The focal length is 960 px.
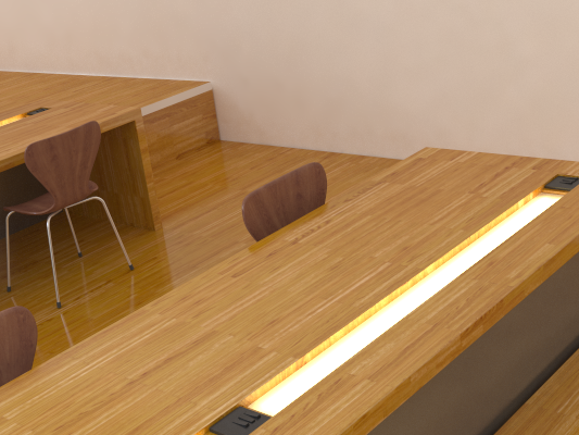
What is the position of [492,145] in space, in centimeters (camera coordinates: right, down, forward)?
(99, -35, 480)

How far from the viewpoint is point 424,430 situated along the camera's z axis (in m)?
2.03

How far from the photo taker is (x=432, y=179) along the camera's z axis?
299cm

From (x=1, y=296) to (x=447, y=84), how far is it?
2.38m

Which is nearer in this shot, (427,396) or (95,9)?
(427,396)

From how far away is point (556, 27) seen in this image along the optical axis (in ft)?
14.4

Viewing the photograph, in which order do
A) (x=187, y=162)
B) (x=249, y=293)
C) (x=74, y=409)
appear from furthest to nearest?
1. (x=187, y=162)
2. (x=249, y=293)
3. (x=74, y=409)

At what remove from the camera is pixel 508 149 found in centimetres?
476

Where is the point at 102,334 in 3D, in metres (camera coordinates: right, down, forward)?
(-0.44, 0.28, 2.27)

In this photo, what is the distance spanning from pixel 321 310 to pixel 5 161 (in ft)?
6.96

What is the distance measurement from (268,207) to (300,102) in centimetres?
269

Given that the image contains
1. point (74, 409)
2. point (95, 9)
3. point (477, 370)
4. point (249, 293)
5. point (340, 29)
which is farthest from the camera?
point (95, 9)

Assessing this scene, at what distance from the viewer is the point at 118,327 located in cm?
229

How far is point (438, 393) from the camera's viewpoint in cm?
206

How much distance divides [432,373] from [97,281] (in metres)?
2.41

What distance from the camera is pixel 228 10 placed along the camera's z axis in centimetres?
558

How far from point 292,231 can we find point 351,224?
0.54 feet

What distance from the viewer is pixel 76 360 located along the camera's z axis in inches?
84.9

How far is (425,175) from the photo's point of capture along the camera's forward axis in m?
3.04

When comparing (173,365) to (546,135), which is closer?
(173,365)

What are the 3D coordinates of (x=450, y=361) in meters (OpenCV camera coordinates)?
(0.34, 0.30, 2.05)

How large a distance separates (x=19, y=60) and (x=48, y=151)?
360 cm

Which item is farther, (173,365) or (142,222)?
(142,222)
